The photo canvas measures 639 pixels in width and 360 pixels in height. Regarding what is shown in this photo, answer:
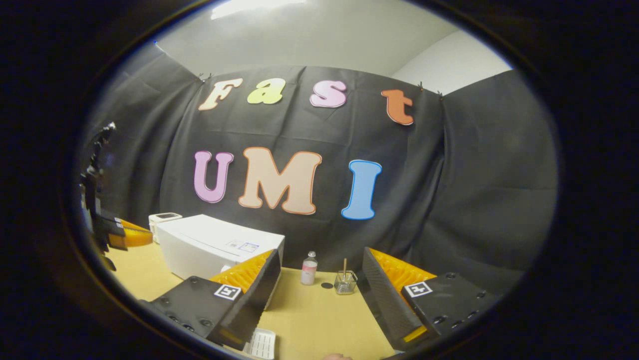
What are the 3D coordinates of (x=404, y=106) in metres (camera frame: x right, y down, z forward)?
(0.492, -0.511, 0.744)

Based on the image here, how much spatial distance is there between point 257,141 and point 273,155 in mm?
126

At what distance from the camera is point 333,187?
28.48 inches

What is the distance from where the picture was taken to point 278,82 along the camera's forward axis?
0.756m

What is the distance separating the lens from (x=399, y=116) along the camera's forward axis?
0.728m

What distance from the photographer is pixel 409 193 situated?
709mm

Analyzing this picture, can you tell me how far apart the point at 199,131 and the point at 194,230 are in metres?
0.692

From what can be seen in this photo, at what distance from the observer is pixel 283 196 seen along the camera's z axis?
71.8 cm

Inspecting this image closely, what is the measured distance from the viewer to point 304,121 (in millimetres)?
742

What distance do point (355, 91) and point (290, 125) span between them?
0.433 metres

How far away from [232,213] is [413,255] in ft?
3.323

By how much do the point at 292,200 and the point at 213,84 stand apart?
43.23 inches

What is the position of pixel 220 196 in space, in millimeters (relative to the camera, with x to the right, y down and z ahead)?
(-508, 74, 707)

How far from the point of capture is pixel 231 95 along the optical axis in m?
0.744

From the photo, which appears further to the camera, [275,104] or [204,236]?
[275,104]

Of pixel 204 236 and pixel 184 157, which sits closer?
pixel 204 236

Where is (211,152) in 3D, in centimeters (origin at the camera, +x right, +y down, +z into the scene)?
(-59.5, -19.1, 71.8)

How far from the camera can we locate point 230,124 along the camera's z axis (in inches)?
28.78

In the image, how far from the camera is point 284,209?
71.3 centimetres

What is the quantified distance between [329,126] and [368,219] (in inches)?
21.39
